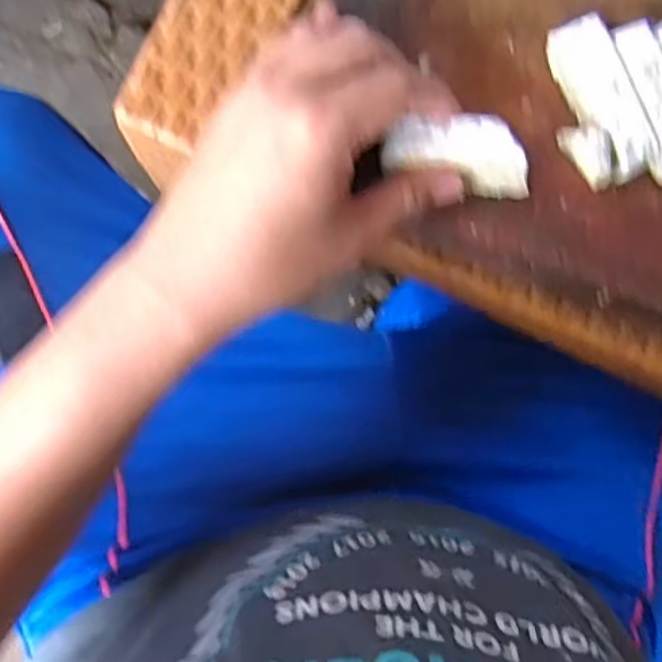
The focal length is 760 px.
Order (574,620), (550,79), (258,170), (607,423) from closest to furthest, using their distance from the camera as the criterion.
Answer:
(258,170), (574,620), (550,79), (607,423)

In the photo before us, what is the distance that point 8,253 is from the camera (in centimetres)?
49.6

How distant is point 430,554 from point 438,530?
2.4 centimetres

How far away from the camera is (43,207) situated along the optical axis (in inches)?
20.92

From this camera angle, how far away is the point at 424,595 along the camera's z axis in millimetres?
338

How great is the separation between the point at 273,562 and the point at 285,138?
20.2 cm

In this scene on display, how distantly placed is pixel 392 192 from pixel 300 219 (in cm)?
5.5

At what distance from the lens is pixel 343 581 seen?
0.35 metres

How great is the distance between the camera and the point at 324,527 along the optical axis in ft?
1.30

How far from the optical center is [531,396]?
510 mm

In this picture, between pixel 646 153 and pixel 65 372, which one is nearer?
pixel 65 372

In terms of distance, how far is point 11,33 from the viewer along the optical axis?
3.630ft

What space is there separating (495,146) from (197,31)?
171mm

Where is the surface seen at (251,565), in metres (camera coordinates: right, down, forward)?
(-0.038, 0.115, 0.378)

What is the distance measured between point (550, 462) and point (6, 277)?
1.227 ft

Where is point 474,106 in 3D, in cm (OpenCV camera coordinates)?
(7.5, -11.7, 38.8)

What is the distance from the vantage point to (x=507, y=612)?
0.34m

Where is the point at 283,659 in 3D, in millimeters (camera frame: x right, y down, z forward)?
(-19, 131, 307)

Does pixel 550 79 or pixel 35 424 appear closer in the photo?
pixel 35 424

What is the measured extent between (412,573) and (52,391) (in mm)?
179

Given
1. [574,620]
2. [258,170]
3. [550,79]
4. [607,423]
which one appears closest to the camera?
[258,170]

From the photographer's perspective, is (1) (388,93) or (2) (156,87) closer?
(1) (388,93)

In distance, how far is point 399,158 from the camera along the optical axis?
34.5 centimetres
